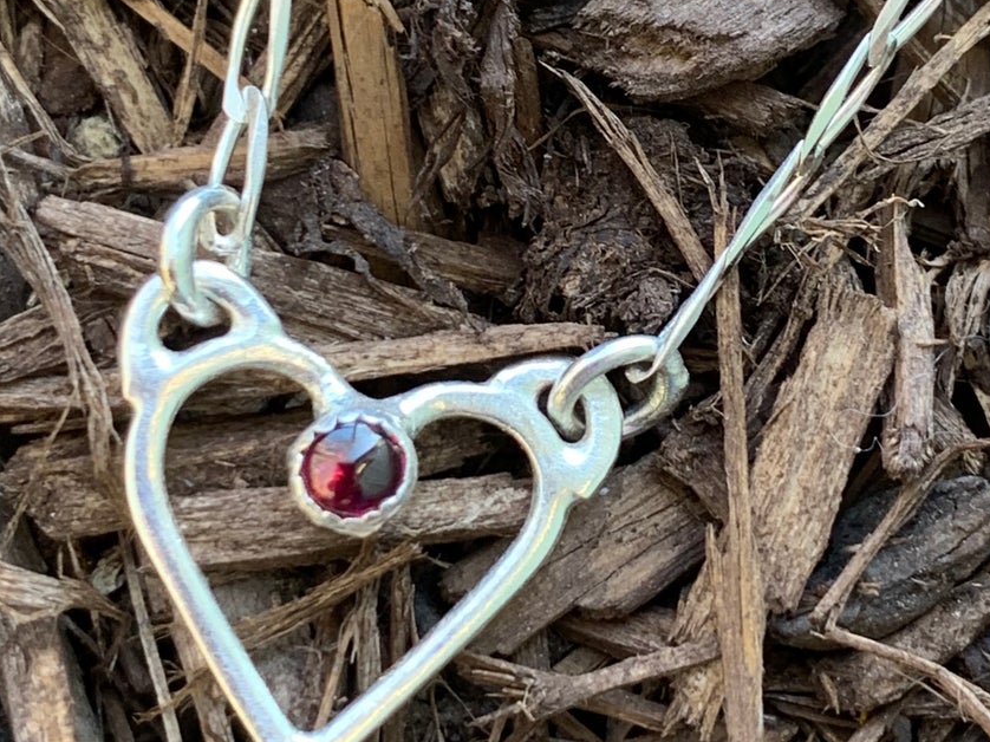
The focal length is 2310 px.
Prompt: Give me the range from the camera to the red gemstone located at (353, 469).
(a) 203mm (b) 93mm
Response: b

